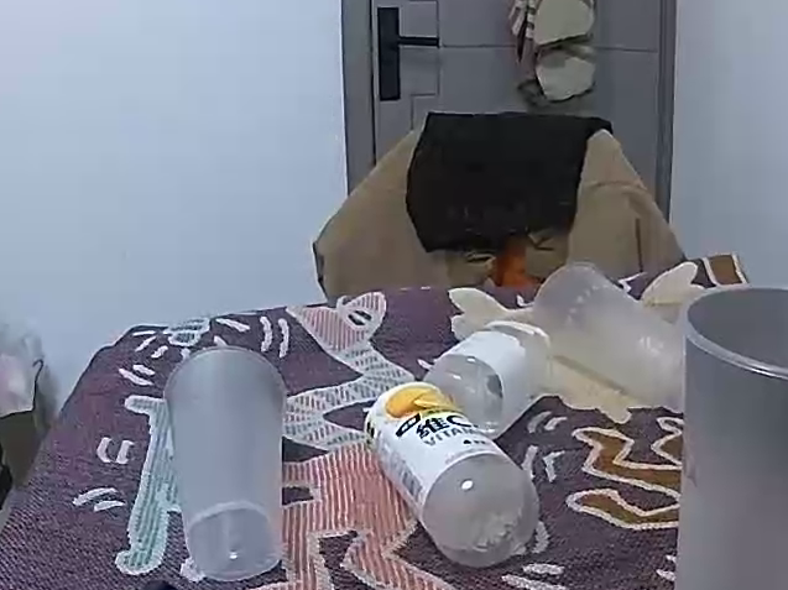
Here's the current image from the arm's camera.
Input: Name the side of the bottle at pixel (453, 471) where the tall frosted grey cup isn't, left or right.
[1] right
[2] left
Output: [2]
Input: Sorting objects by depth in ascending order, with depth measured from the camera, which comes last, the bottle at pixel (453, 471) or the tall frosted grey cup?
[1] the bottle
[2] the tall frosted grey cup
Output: [1]
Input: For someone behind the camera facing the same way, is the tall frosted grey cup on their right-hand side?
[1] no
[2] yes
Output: [2]
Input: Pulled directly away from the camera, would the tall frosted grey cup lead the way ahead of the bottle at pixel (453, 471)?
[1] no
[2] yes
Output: [1]
